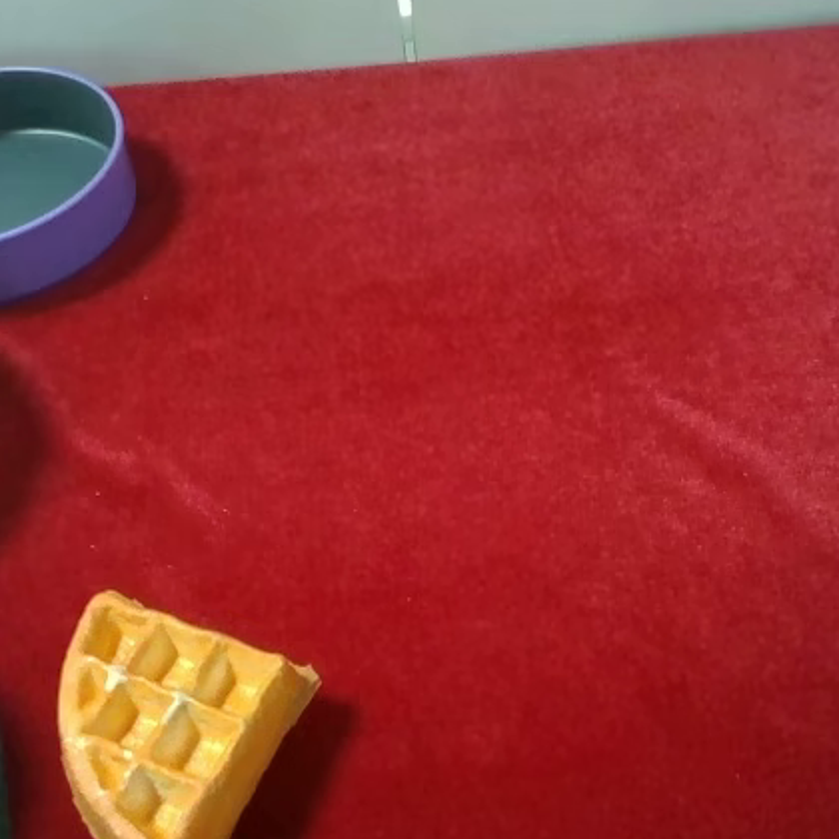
the orange waffle wedge at column 176, row 714 grasp width: 7.3 centimeters
